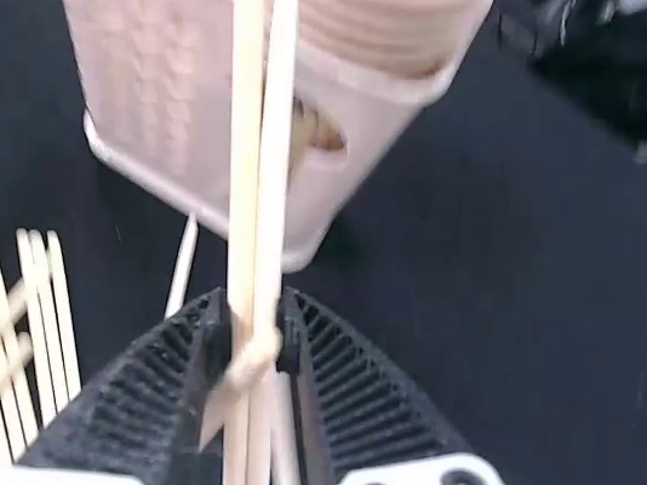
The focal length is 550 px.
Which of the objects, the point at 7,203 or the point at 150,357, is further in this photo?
the point at 7,203

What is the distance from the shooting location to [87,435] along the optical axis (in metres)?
0.083

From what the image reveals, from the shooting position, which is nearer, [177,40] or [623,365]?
[177,40]

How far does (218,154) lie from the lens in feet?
0.816

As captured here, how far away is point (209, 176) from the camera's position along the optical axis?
0.888 feet

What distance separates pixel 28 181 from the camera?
285 mm

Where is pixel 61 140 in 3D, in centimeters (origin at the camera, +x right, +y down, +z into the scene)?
(-14.6, -5.7, 29.8)

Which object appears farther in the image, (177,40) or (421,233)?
(421,233)

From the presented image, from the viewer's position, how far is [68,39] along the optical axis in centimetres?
32.2

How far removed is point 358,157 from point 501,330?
6.55 inches

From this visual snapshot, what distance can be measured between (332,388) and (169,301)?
201 millimetres

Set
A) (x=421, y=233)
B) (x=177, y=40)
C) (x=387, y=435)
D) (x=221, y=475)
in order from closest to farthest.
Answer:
1. (x=387, y=435)
2. (x=177, y=40)
3. (x=221, y=475)
4. (x=421, y=233)

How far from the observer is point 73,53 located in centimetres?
31.9

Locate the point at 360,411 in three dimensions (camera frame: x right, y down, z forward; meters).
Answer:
(0.006, 0.028, 0.093)

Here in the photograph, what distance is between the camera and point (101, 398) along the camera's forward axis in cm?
9.0

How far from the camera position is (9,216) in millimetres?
276

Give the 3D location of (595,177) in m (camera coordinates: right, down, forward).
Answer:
(0.183, -0.044, 0.383)

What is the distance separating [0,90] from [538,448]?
1.167 feet

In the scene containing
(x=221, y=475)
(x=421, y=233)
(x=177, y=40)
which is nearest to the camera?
(x=177, y=40)

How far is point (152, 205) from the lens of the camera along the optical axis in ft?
0.976

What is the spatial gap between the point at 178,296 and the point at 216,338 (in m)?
0.178

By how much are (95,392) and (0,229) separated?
0.732 feet

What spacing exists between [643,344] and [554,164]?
12.5 cm
